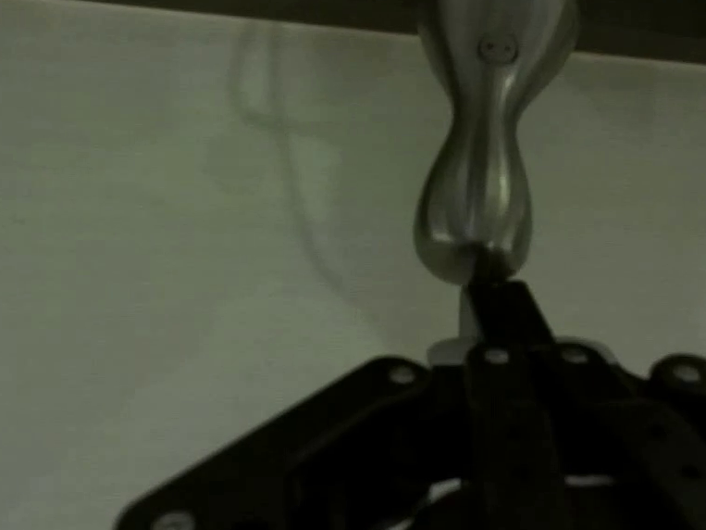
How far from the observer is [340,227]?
12.63 inches

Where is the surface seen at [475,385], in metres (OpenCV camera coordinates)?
(0.021, 0.021, 0.117)

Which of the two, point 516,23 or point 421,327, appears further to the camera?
point 421,327

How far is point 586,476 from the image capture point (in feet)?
0.337

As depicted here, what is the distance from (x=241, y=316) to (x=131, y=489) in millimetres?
94

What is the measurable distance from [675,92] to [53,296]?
30.5cm

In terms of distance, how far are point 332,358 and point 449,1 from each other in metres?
0.176

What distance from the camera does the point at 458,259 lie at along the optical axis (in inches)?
6.59

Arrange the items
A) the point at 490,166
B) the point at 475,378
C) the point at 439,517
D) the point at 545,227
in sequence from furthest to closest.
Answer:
the point at 545,227 > the point at 490,166 > the point at 475,378 > the point at 439,517

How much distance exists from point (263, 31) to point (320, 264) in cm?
11.4

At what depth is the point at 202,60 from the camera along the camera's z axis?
0.327 metres

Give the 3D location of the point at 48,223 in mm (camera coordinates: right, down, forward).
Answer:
(-143, -19, 324)

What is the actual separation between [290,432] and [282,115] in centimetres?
24.1

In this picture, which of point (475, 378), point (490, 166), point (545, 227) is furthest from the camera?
point (545, 227)

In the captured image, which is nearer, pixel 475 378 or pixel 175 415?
pixel 475 378

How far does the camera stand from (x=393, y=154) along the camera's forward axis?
32.2 centimetres

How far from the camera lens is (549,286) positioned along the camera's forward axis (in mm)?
309

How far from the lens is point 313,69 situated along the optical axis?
12.77 inches

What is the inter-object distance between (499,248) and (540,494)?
0.088m

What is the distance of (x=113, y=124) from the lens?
0.326 meters

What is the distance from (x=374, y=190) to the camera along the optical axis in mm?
321

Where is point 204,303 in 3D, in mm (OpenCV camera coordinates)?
(-69, 18, 321)

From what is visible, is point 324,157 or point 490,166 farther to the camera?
point 324,157
